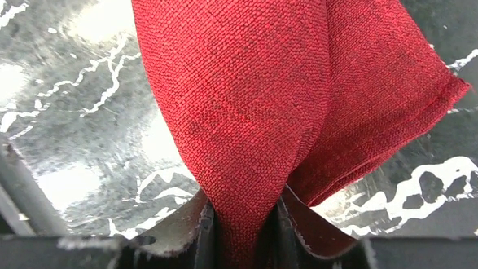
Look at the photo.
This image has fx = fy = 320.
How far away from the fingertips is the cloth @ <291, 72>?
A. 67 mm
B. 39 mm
A. 67 mm
